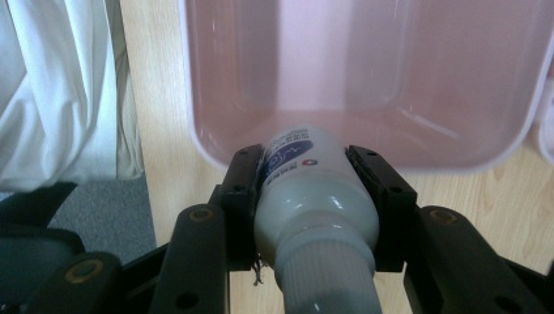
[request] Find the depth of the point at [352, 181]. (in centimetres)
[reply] Around 7.5 centimetres.
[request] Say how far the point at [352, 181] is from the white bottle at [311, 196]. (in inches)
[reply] Around 0.5 inches.
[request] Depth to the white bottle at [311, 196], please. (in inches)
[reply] Around 2.7 inches.
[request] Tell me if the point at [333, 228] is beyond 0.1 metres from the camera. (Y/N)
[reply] N.
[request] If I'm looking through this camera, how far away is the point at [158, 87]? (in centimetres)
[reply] Around 24.7 centimetres.
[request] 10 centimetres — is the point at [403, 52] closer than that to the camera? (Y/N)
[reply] N.
